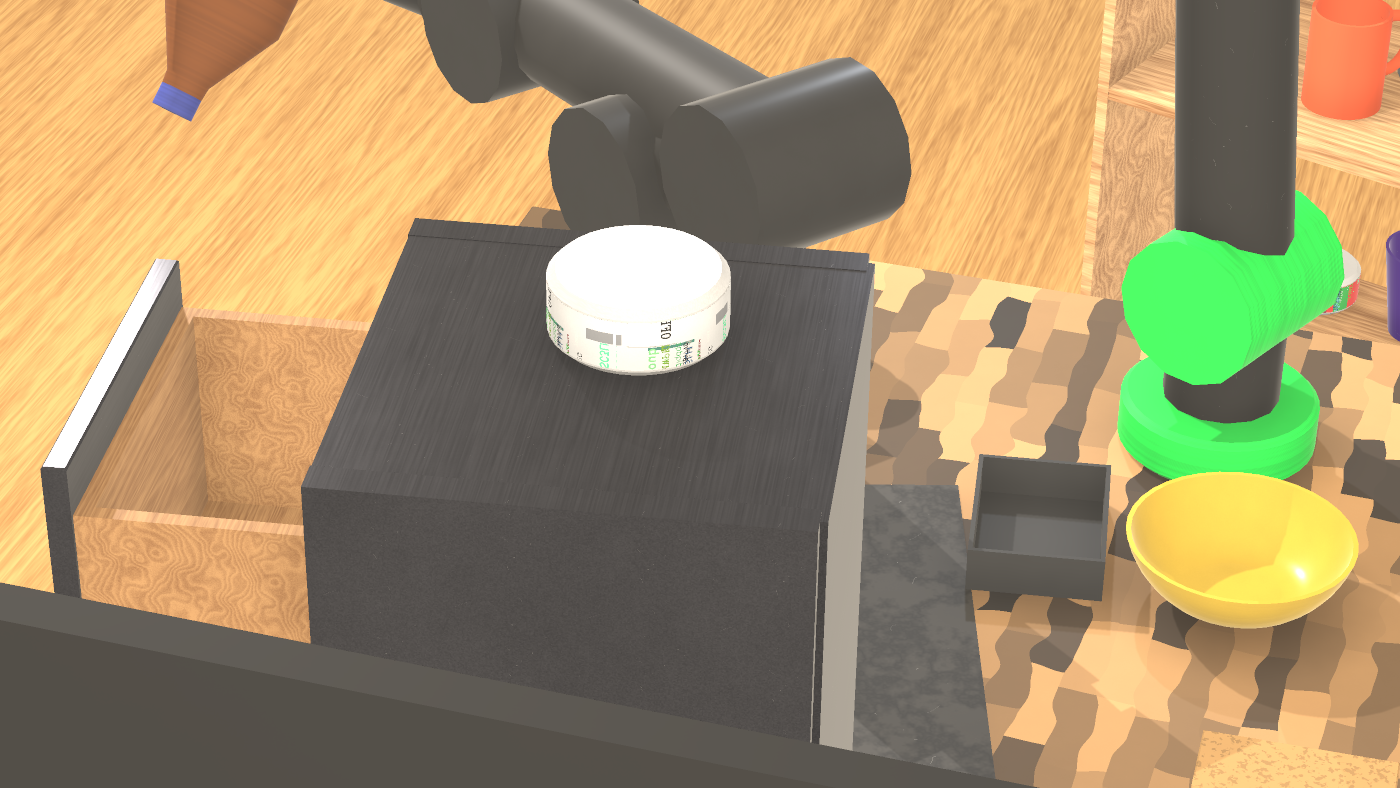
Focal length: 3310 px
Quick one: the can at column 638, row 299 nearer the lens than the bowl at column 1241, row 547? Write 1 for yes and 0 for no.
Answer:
1
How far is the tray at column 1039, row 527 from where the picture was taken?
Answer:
1.98 m
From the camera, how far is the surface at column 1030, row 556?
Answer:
1.92 m
